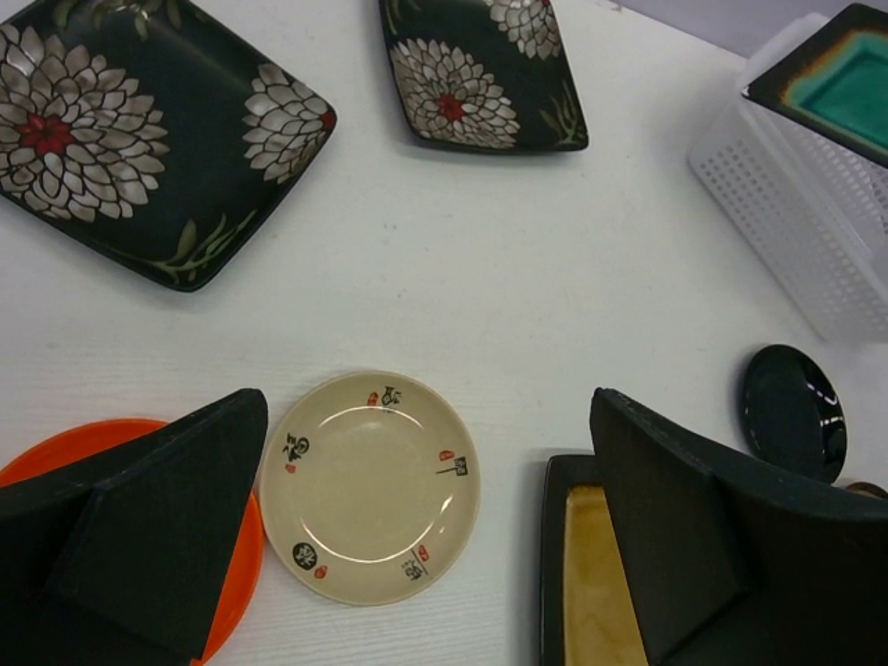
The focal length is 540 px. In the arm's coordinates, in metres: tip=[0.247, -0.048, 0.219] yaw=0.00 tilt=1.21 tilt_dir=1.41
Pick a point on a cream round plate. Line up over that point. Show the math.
Cream round plate: at (371, 489)
Going straight down, the gripper lands at: (297, 458)
Gap right in the image ≈ 0.051 m
Gap up in the image ≈ -0.018 m
Image right, in the arm's axes = (cos(yaw), sin(yaw)) = (cos(0.00), sin(0.00)) = (1.000, 0.000)
Image up, in the arm's axes = (-sin(yaw), cos(yaw)) = (0.000, 1.000)
Move = gap right × image right + gap up × image up = 0.051 × (1.000, 0.000) + (-0.018) × (0.000, 1.000) = (0.051, -0.018) m
Target = tip + move = (0.247, -0.048) + (0.051, -0.018) = (0.298, -0.066) m
Length of the move = √(0.051² + (-0.018)²) = 0.054 m
Lined up before the move (within 0.02 m)? 0.054 ≥ 0.02, so no
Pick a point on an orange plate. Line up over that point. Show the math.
Orange plate: at (88, 440)
Going straight down, the gripper lands at: (297, 458)
Gap right in the image ≈ -0.117 m
Gap up in the image ≈ 0.006 m
Image right, in the arm's axes = (cos(yaw), sin(yaw)) = (cos(0.00), sin(0.00)) = (1.000, 0.000)
Image up, in the arm's axes = (-sin(yaw), cos(yaw)) = (0.000, 1.000)
Move = gap right × image right + gap up × image up = -0.117 × (1.000, 0.000) + 0.006 × (0.000, 1.000) = (-0.117, 0.006) m
Target = tip + move = (0.247, -0.048) + (-0.117, 0.006) = (0.130, -0.042) m
Length of the move = √((-0.117)² + 0.006²) = 0.117 m
Lined up before the move (within 0.02 m)? 0.117 ≥ 0.02, so no
